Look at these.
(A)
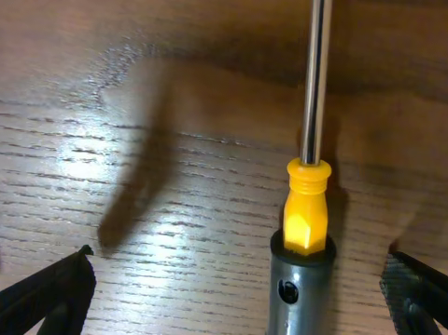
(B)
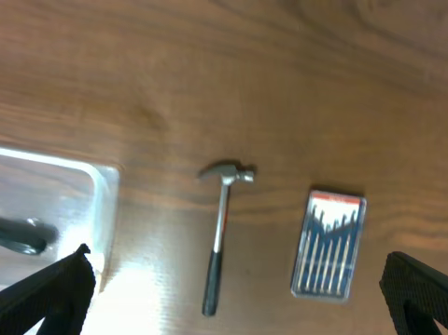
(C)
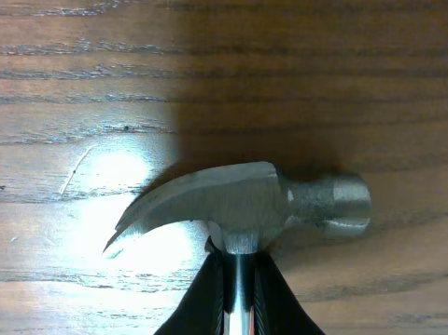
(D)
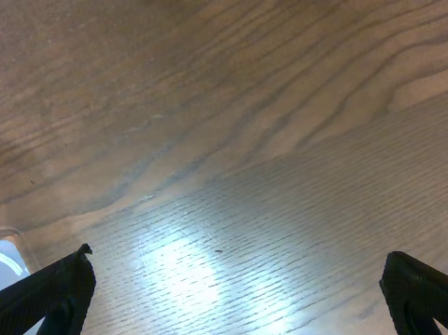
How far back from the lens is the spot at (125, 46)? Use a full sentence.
The spot at (125, 46) has a depth from the camera of 22.2 cm.
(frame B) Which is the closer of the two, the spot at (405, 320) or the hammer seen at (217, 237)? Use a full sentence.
Comparing how far the spot at (405, 320) and the hammer seen at (217, 237) are from the camera, the nearer is the spot at (405, 320).
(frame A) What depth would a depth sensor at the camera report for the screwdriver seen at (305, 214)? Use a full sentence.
The distance between the lens and the screwdriver seen at (305, 214) is 7.5 cm.
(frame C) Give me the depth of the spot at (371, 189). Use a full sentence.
The camera is separated from the spot at (371, 189) by 8.6 cm.
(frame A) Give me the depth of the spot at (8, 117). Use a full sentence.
The spot at (8, 117) sits 8.6 cm from the camera.
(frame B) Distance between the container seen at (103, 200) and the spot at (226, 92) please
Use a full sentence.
A straight line from the container seen at (103, 200) to the spot at (226, 92) would be 19.1 cm long.
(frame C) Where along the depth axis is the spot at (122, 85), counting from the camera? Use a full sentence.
Measured from the camera, the spot at (122, 85) is 7.6 cm away.
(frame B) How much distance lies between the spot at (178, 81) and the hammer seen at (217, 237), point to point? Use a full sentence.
distance from the spot at (178, 81) to the hammer seen at (217, 237) is roughly 19.0 cm
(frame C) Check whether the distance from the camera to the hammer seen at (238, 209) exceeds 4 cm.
Yes.
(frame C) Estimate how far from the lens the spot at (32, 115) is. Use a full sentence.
The spot at (32, 115) is at a depth of 8.0 cm.
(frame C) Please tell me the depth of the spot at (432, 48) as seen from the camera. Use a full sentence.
The scene depth at the spot at (432, 48) is 7.0 cm.
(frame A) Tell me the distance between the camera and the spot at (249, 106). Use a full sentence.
The distance between the camera and the spot at (249, 106) comes out to 7.7 cm.
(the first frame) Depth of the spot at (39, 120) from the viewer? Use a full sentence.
Looking through the camera, the spot at (39, 120) is about 8.5 cm away.
